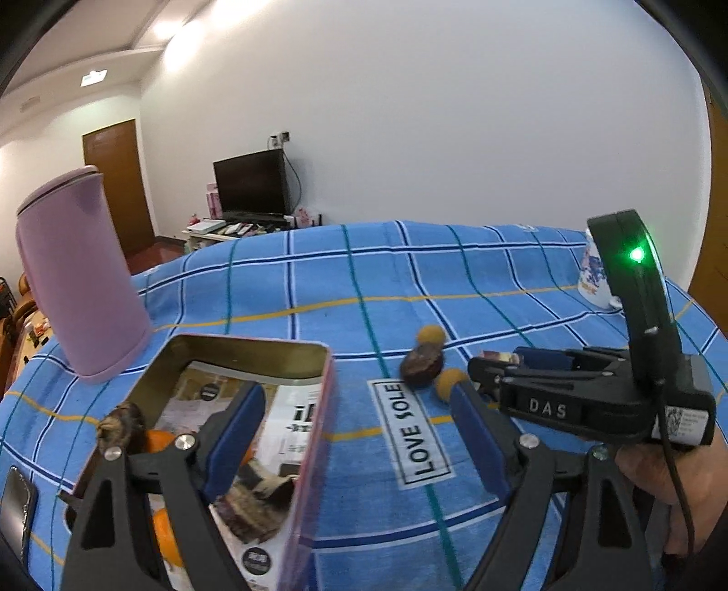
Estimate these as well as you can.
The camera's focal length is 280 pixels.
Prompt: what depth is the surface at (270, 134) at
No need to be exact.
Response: The depth is 1542 mm.

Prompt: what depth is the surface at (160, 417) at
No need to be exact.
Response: The depth is 183 mm.

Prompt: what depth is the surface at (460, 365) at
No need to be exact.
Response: The depth is 233 mm.

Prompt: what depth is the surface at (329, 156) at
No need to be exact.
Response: The depth is 1435 mm.

